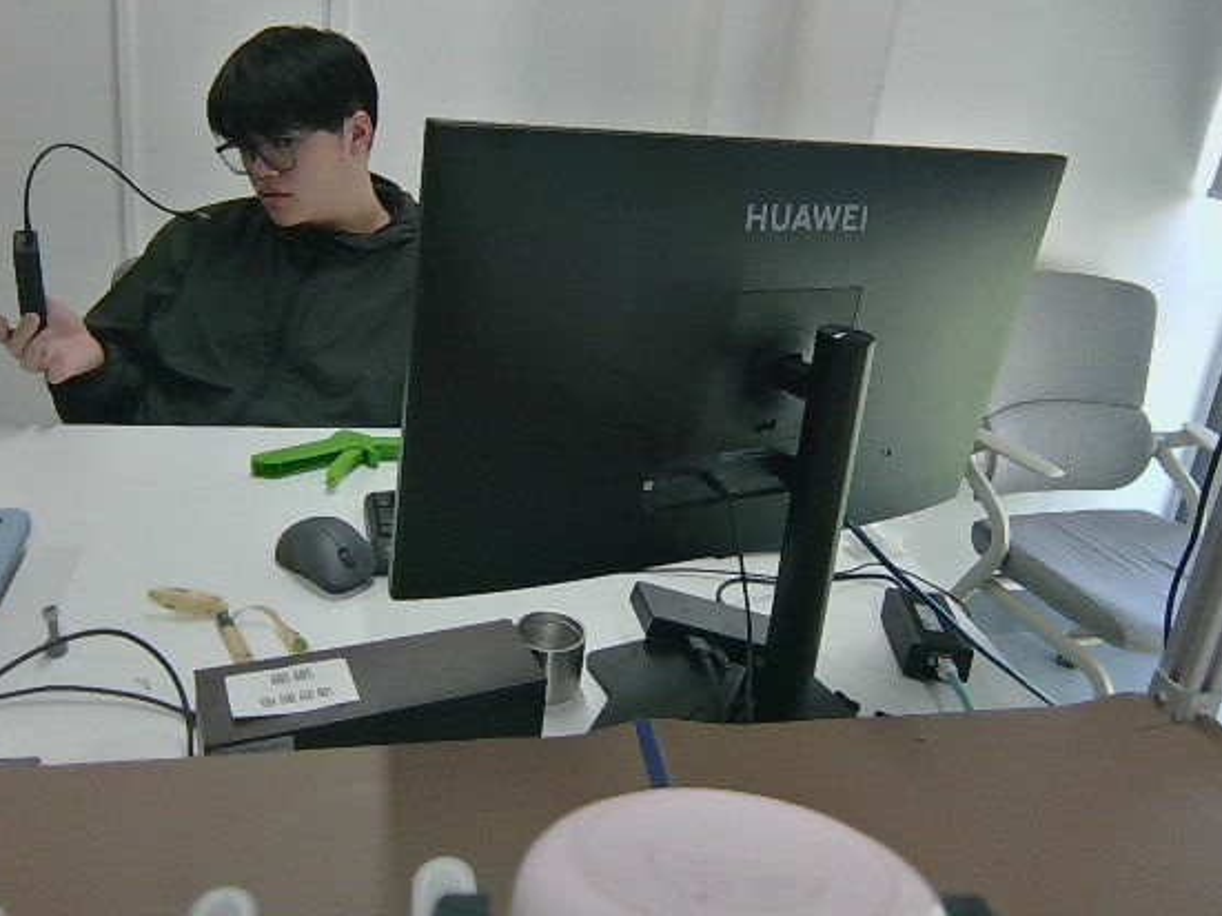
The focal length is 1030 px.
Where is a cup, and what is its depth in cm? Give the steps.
Position in the image: (553, 637)
Opposite edges: (544, 612), (575, 693)
Size in the image = sqrt((575 - 544)^2 + (693 - 612)^2) = 87 px
Actual size ≈ 6.7 cm
Distance from the camera = focal length * actual size / size in the image = 1030 * 6.7 / 87 = 79.3 cm
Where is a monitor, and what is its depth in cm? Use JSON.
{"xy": [630, 293], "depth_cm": 64.8}
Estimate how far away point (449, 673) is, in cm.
71.9
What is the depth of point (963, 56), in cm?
182.2
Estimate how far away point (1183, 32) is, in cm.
191.0
